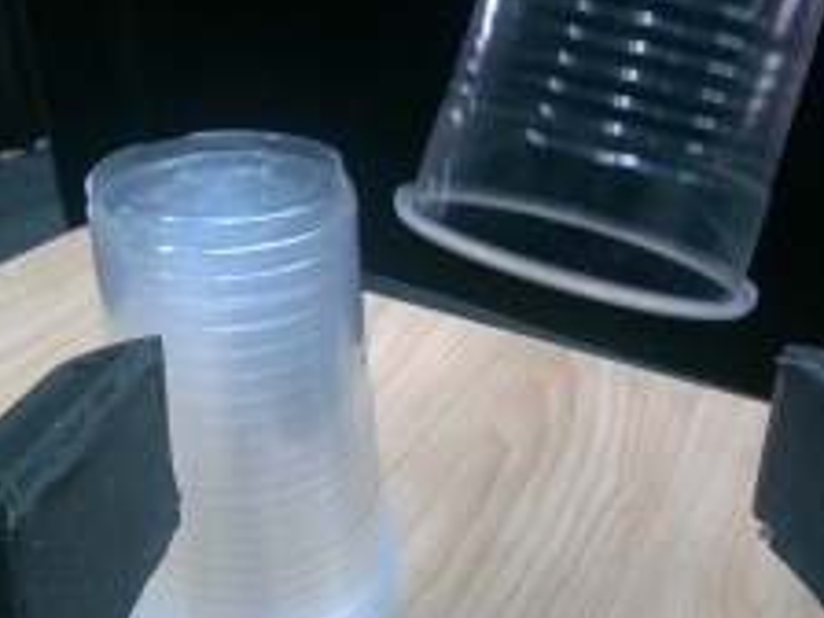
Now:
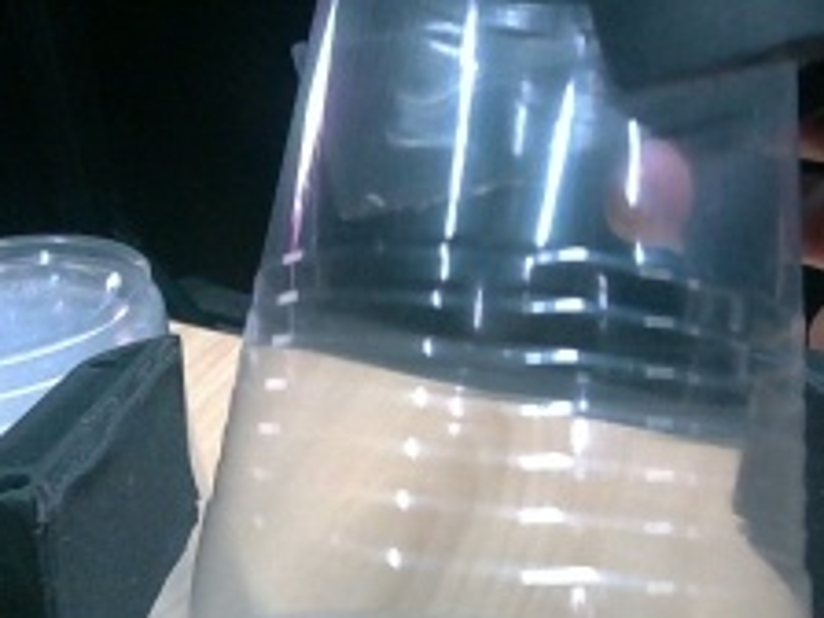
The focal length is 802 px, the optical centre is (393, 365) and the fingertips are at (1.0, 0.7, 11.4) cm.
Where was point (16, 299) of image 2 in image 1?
[236, 178]
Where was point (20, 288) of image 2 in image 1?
[235, 169]
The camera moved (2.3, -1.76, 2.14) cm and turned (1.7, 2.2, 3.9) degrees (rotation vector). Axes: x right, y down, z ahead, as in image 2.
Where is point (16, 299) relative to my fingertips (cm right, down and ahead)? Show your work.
In image 1: (236, 178)
Lens distortion: small
With the camera's turn undone = (236, 178) rotated by (-1.7, -2.2, -3.9) degrees = (193, 214)
Parallax in x = 193 - 16 = 177 px
Pixels from centre = 193 - 393 = -200 px
Depth = (focal length · move right - pixels from centre · move ahead) / parallax = (802 · 2.3 - (-200) · 2.14) / 177 = (1844.6 - (-428)) / 177 = 2272.6 / 177 = 12.8 cm
Right of the camera = (x - centre x) · depth / focal length = (16 - 393) · 12.8 / 802 = -6.0 cm
Down from the camera = (y - centre y) · depth / focal length = (299 - 365) · 12.8 / 802 = -1.1 cm
From the fingertips = (right, down, depth) - fingertips = (-6.0, -1.1, 12.8) - (1.0, 0.7, 11.4) = (-7.0, -1.8, 1.4) cm
Would the fingertips close on that exact spot? no
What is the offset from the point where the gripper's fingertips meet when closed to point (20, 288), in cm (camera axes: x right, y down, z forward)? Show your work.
In image 1: (235, 169)
Lens distortion: small
With the camera's turn undone = (235, 169) rotated by (-1.7, -2.2, -3.9) degrees = (192, 205)
Parallax in x = 192 - 20 = 172 px
Pixels from centre = 192 - 393 = -201 px
Depth = (focal length · move right - pixels from centre · move ahead) / parallax = (802 · 2.3 - (-201) · 2.14) / 172 = (1844.6 - (-430.14)) / 172 = 2274.74 / 172 = 13.2 cm
Right of the camera = (x - centre x) · depth / focal length = (20 - 393) · 13.2 / 802 = -6.1 cm
Down from the camera = (y - centre y) · depth / focal length = (288 - 365) · 13.2 / 802 = -1.3 cm
From the fingertips = (right, down, depth) - fingertips = (-6.1, -1.3, 13.2) - (1.0, 0.7, 11.4) = (-7.1, -2.0, 1.8) cm
Would the fingertips close on that exact spot? no
